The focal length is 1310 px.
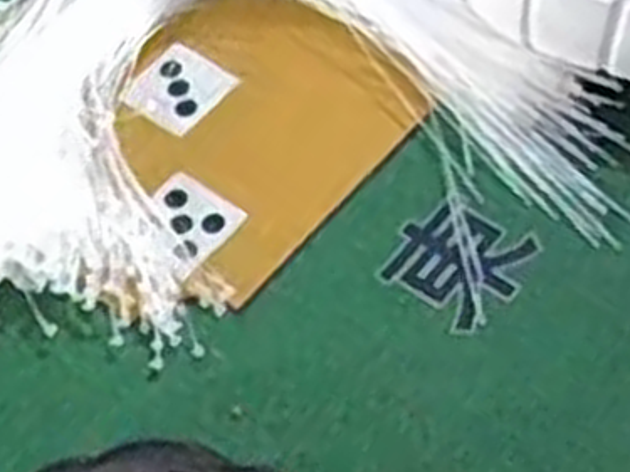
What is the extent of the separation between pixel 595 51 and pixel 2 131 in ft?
0.887

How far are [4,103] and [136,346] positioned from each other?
13.4 centimetres

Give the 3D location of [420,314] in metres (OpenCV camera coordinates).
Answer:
(0.046, 0.034, 0.565)

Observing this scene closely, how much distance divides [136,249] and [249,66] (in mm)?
129

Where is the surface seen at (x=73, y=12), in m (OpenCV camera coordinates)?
(-0.113, -0.105, 0.627)

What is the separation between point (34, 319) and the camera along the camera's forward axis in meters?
0.579

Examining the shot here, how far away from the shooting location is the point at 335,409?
1.802 ft

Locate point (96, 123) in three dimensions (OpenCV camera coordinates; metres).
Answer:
(-0.099, -0.052, 0.610)

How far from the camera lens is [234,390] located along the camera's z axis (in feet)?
1.825

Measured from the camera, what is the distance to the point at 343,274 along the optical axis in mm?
576

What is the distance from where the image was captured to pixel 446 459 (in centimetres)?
53.2

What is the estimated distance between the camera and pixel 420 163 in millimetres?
614

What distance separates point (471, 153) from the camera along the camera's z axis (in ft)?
1.974

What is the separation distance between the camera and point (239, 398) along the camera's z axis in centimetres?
55.4

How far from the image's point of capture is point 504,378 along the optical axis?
21.42 inches

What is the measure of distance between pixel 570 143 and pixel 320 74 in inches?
5.19
